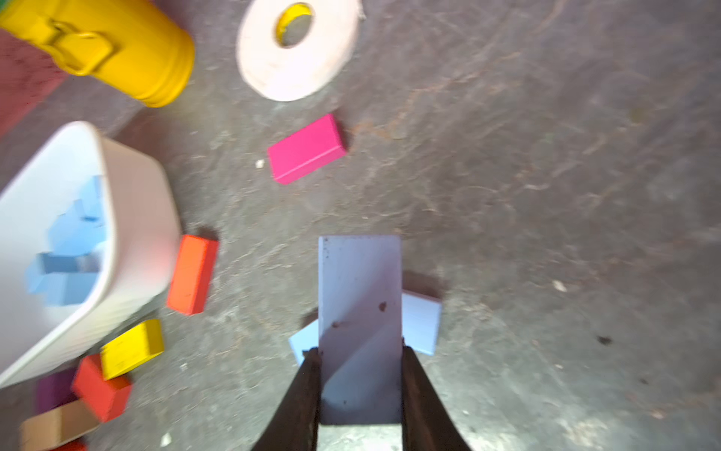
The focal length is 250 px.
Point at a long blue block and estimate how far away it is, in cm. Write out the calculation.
Position in the image: (359, 262)
Edge pixels: (319, 330), (401, 329)
Apparent size = √((401 - 319)² + (330 - 329)²) = 82 px
True size ≈ 2.7 cm
Distance from the camera = focal length · true size / apparent size = 250 · 2.7 / 82 = 8.2 cm
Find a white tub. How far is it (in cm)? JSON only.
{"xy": [133, 241], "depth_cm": 19.3}
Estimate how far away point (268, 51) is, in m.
0.23
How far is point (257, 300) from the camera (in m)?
0.21
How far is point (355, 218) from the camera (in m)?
0.19
